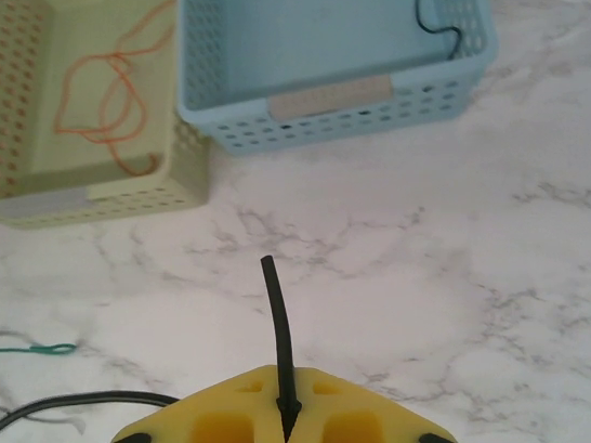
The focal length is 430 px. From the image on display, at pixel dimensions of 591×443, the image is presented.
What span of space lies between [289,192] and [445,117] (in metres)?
0.134

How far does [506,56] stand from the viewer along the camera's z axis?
0.343 m

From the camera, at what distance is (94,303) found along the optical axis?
362 mm

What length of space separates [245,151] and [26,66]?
26.7cm

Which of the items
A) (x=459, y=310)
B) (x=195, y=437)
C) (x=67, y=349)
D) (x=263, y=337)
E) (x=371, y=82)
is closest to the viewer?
(x=195, y=437)

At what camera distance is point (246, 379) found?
0.082m

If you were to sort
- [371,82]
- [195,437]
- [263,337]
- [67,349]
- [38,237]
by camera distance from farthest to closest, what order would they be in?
[38,237] > [67,349] > [263,337] > [371,82] > [195,437]

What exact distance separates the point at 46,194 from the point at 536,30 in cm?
39.7

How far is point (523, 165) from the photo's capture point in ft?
1.032

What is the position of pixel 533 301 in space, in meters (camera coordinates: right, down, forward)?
(0.158, 0.053, 0.286)

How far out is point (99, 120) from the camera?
0.417m

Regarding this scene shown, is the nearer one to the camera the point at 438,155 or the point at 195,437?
the point at 195,437

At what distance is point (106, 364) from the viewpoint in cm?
34.3

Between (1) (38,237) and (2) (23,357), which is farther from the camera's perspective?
(1) (38,237)

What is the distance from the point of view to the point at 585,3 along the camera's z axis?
1.120 feet

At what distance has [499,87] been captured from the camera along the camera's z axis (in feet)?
1.104

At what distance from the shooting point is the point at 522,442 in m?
0.264

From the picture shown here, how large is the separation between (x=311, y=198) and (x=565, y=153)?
0.188 meters

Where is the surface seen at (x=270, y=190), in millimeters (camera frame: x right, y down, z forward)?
(-21, -26, 356)

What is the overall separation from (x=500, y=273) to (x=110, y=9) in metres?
0.466

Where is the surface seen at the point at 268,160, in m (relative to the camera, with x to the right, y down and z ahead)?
(-0.023, -0.052, 0.364)

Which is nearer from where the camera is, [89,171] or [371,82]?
[371,82]
